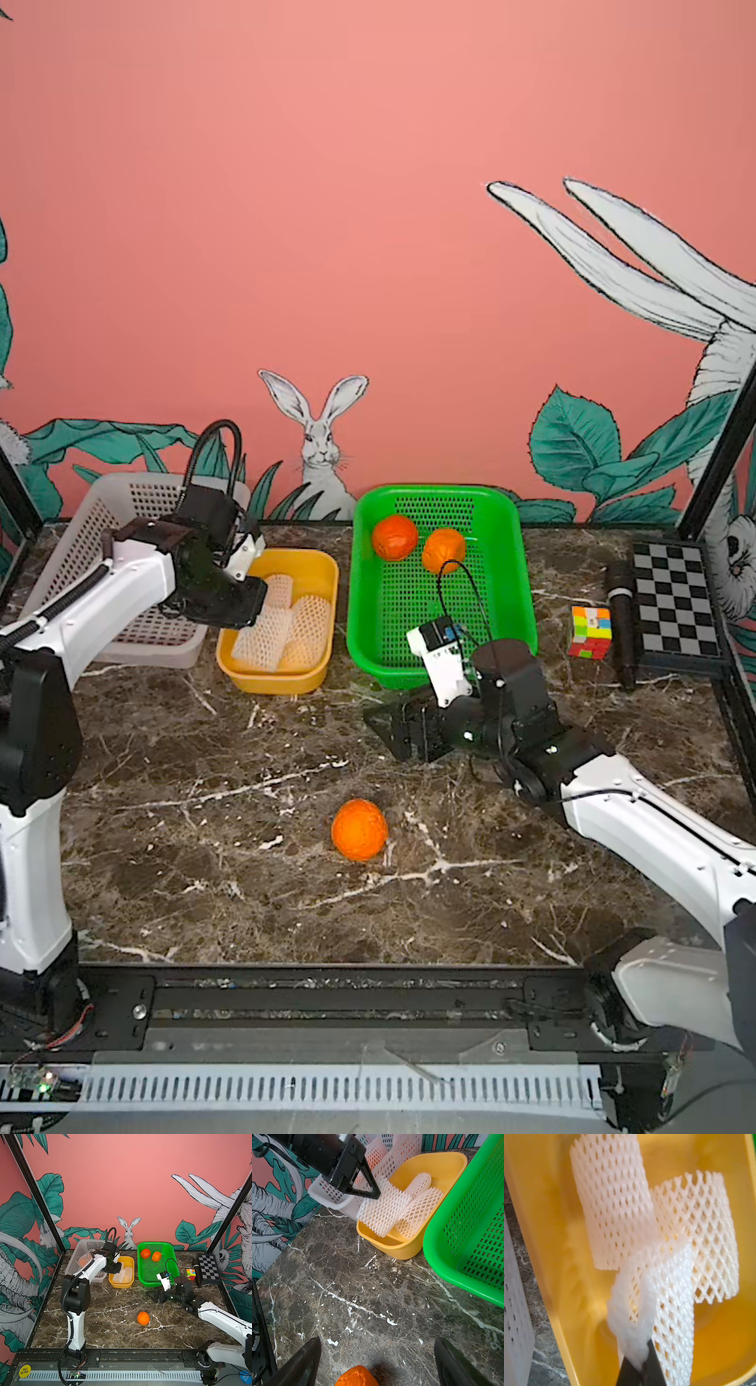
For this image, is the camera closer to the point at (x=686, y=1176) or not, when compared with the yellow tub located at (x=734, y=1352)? yes
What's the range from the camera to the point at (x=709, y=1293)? Around 16.5 centimeters.
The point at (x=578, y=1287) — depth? The point at (x=578, y=1287) sits about 16.8 centimeters away.
